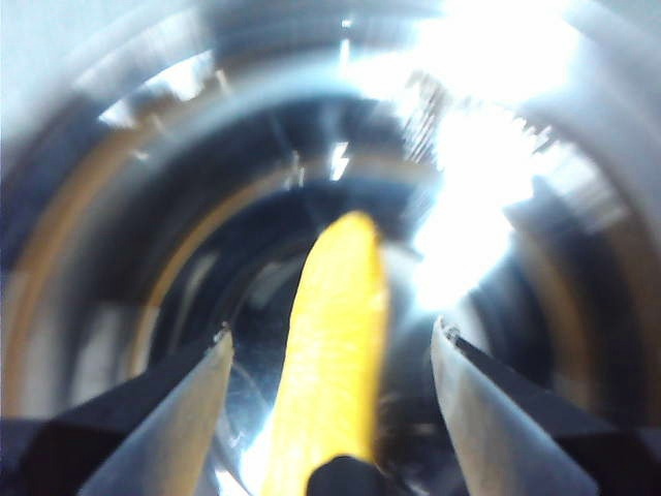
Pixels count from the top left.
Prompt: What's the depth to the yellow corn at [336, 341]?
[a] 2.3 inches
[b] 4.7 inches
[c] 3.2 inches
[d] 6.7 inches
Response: d

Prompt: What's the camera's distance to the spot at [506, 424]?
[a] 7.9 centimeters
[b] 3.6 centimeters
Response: a

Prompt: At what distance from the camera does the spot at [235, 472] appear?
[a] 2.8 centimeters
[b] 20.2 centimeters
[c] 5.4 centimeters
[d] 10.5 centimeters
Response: b

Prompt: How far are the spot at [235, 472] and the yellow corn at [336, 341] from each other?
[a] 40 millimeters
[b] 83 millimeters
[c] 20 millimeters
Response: b

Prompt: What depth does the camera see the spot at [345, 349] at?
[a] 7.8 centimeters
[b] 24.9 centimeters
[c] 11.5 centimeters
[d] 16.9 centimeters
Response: d

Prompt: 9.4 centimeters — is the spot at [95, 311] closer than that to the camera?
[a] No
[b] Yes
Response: a

